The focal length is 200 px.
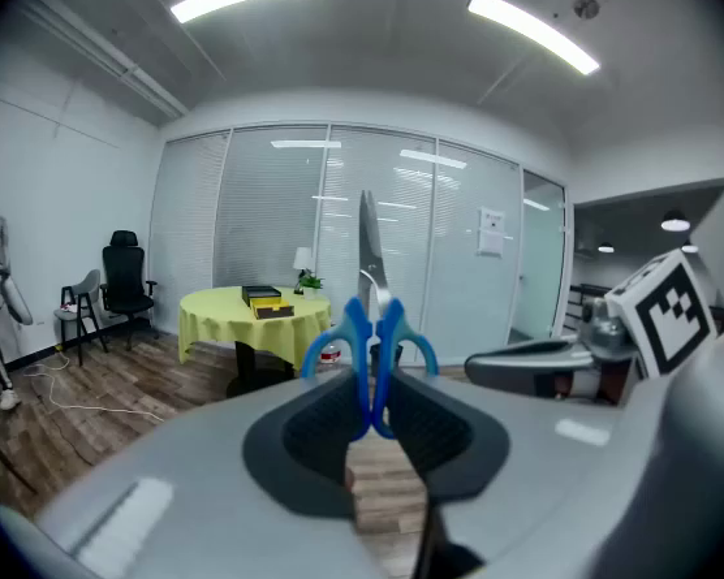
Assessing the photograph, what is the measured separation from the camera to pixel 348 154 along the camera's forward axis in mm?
1647

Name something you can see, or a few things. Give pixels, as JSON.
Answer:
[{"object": "scissors", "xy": [374, 331]}]

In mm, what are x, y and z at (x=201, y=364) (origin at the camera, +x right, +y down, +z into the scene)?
(-1452, 712, 1458)

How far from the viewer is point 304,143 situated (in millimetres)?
1607

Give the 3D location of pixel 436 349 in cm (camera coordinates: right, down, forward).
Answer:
(78.9, 64.4, 198.3)

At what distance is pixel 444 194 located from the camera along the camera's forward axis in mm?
1745

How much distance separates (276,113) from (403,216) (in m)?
1.750

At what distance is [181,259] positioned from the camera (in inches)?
67.25

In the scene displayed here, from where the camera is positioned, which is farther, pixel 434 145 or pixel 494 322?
pixel 494 322

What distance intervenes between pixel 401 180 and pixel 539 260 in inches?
80.22

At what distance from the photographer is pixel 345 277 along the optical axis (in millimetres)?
1831

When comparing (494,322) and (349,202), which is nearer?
(349,202)

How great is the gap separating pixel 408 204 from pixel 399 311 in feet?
6.167

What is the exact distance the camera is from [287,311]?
0.970 meters

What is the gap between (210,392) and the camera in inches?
46.73

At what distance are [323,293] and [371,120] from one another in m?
1.830

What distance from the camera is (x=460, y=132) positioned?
1.635 metres

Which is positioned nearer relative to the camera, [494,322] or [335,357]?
[335,357]
